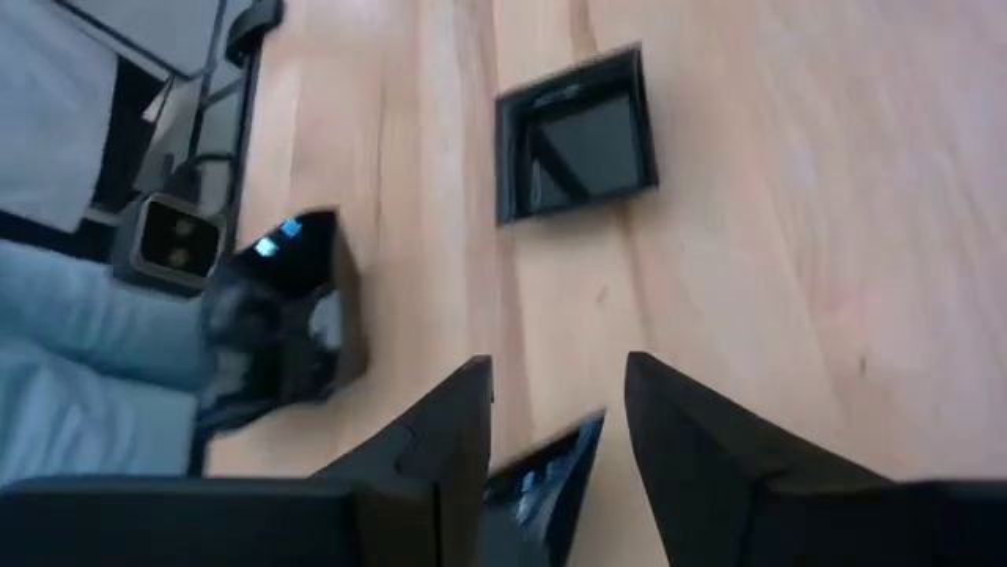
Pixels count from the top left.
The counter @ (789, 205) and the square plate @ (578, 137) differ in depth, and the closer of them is the counter.
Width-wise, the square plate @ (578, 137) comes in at 6 centimeters.
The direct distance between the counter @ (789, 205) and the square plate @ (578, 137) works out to 8 centimeters.
